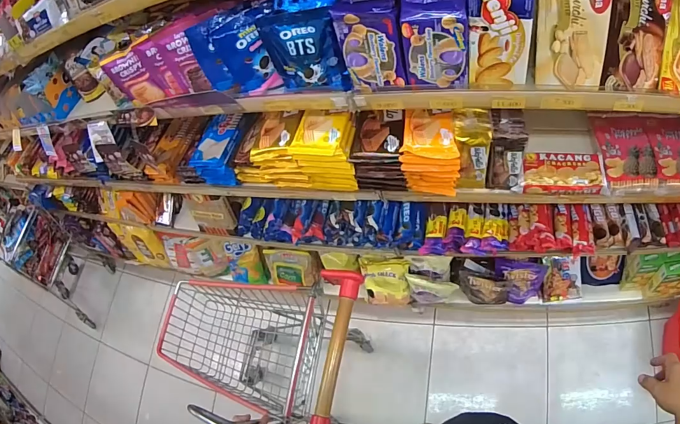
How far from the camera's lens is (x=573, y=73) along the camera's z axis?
0.44 metres

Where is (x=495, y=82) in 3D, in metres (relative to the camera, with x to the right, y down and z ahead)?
(0.214, -0.181, 0.494)

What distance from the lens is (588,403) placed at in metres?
0.93

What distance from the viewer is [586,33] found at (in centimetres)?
39.1

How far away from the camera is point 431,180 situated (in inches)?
27.30

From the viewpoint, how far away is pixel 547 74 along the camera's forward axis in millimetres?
459

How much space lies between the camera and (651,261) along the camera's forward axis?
0.82 m

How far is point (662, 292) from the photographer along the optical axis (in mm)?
848

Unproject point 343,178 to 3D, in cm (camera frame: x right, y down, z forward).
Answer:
(0.6, -6.0, 70.6)

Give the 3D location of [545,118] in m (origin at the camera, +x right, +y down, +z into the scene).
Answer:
(0.432, -0.196, 0.732)

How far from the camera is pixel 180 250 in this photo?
132.8 cm

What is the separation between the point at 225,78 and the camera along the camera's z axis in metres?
0.63
